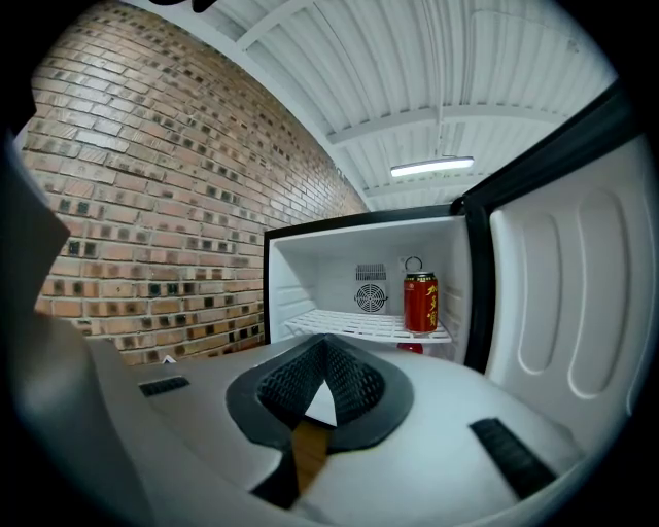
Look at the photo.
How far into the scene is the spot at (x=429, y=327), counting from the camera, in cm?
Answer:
23.9
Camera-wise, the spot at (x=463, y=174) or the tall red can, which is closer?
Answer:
tall red can
